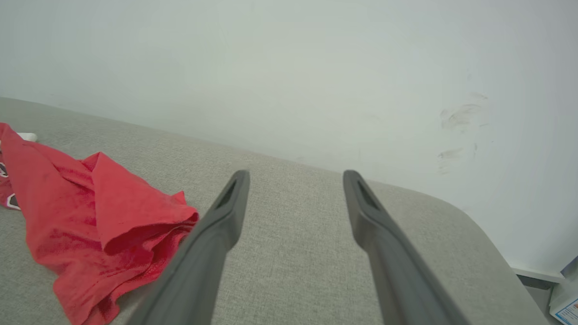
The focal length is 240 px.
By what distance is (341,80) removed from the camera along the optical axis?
54.7 centimetres

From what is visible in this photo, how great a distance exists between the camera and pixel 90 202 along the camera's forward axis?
229 millimetres

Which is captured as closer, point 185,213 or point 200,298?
point 200,298

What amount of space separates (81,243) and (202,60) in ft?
1.627

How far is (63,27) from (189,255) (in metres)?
0.862

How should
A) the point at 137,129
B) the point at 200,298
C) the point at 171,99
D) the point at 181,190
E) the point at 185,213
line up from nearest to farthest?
the point at 200,298
the point at 185,213
the point at 181,190
the point at 137,129
the point at 171,99

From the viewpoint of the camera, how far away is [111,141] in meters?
0.396

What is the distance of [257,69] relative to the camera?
56.7 cm

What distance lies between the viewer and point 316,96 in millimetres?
572

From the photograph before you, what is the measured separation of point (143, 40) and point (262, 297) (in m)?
0.650

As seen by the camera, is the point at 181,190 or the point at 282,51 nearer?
the point at 181,190

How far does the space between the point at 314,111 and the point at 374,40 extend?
0.200 meters

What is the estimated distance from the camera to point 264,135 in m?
0.641

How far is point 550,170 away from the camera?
1.855 ft

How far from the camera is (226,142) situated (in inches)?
26.29

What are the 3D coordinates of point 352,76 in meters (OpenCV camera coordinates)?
(0.143, -0.196, 0.541)

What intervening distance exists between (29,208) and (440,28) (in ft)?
2.249

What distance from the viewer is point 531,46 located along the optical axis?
46.2 centimetres

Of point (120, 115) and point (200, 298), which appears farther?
point (120, 115)

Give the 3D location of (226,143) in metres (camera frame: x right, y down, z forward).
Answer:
(-0.173, -0.054, 0.670)

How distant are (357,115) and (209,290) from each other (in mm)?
563

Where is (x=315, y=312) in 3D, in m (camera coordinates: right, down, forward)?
(0.024, 0.135, 0.212)

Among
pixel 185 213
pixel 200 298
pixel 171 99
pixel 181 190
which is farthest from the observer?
pixel 171 99
